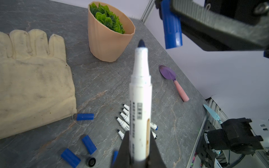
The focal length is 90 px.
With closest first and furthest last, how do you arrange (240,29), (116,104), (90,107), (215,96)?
1. (240,29)
2. (90,107)
3. (116,104)
4. (215,96)

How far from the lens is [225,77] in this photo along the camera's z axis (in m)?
0.530

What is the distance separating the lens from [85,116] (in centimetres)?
21.1

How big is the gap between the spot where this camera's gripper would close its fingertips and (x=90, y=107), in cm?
18.2

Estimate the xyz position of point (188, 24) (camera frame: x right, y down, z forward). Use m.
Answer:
(0.042, -0.044, 0.076)

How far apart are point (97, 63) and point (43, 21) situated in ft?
0.680

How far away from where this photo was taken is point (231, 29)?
0.068m

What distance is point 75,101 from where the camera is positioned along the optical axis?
216mm

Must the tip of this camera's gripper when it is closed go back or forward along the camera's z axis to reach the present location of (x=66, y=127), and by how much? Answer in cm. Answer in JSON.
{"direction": "forward", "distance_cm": 10.0}

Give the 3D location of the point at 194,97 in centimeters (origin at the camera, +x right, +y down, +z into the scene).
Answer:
(30.7, 7.3, 50.4)

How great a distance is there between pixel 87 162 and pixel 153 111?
21.6 centimetres

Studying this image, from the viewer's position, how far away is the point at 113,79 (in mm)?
314

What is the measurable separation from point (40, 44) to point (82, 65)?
0.345 ft

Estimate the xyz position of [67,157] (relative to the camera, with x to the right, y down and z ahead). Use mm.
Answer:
(-122, 124, 167)

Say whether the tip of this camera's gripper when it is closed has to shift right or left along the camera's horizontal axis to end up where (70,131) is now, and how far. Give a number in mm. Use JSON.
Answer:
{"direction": "left", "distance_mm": 135}

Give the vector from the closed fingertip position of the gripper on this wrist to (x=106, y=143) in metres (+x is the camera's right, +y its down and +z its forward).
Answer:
(-0.066, 0.079, 0.120)

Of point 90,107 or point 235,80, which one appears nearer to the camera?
point 90,107

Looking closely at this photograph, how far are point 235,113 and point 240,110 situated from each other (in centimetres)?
3.0

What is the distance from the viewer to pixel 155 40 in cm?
64.7

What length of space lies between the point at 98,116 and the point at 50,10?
1.291ft

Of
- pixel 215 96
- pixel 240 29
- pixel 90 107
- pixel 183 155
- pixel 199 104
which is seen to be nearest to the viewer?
pixel 240 29

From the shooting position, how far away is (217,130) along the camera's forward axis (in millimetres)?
355

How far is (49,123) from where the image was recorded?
181 millimetres

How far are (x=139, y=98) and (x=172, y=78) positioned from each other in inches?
17.20

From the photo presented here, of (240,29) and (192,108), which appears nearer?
(240,29)

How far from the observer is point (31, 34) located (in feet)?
0.805

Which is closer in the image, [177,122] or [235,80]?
[177,122]
